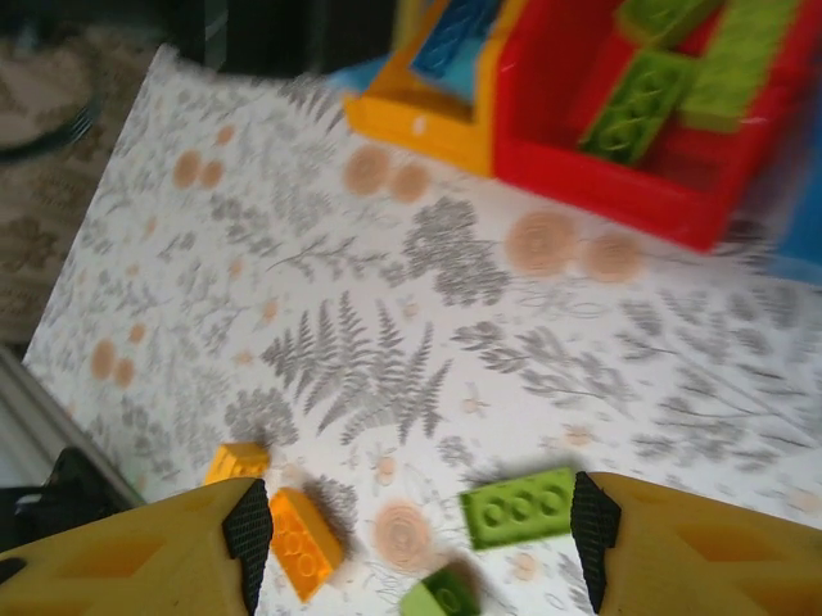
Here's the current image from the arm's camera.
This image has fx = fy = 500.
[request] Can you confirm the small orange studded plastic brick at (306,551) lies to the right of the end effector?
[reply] No
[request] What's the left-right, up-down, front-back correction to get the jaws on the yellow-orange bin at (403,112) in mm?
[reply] Left: 6 mm, then up: 51 mm, then forward: 257 mm
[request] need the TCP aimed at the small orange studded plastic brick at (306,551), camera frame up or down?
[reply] Down
